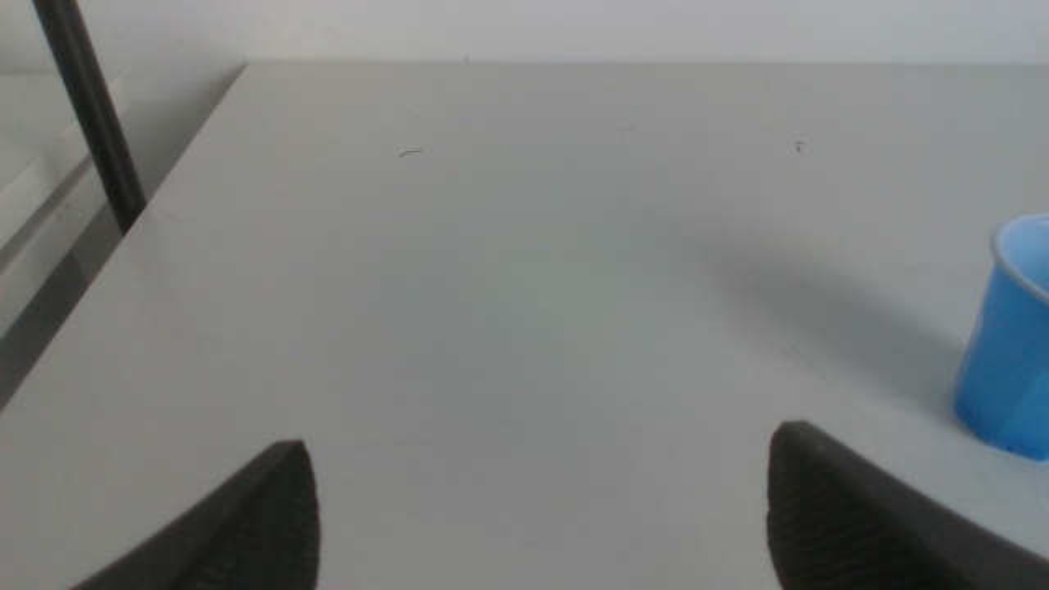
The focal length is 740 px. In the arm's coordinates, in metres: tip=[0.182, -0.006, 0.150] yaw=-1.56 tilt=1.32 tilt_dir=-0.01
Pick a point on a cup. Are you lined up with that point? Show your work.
Cup: pixel (1008, 341)
Spot straight below the gripper: below the picture
Gap right in the picture ≈ 0.175 m
Gap up in the picture ≈ 0.127 m
Picture right, in the arm's axes = (cos(yaw), sin(yaw)) = (cos(-1.56), sin(-1.56)) = (0.011, -1.000)
Picture up, in the arm's axes = (-sin(yaw), cos(yaw)) = (1.000, 0.011)
Move = gap right * picture right + gap up * picture up = 0.175 * (0.011, -1.000) + 0.127 * (1.000, 0.011) = (0.129, -0.174) m
Target = tip + move = (0.182, -0.006) + (0.129, -0.174) = (0.311, -0.180) m
Distance to move = sqrt(0.129^2 + (-0.174)^2) = 0.217 m
Lined up (within 0.02 m)? 0.217 >= 0.02, so no
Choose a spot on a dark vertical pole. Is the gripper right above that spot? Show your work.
Dark vertical pole: pixel (90, 107)
Spot straight below the gripper: below the picture
Gap right in the picture ≈ -0.227 m
Gap up in the picture ≈ 0.302 m
Picture right, in the arm's axes = (cos(yaw), sin(yaw)) = (cos(-1.56), sin(-1.56)) = (0.011, -1.000)
Picture up, in the arm's axes = (-sin(yaw), cos(yaw)) = (1.000, 0.011)
Move = gap right * picture right + gap up * picture up = -0.227 * (0.011, -1.000) + 0.302 * (1.000, 0.011) = (0.300, 0.230) m
Target = tip + move = (0.182, -0.006) + (0.300, 0.230) = (0.482, 0.224) m
Distance to move = sqrt(0.300^2 + 0.230^2) = 0.378 m
Lined up (within 0.02 m)? 0.378 >= 0.02, so no
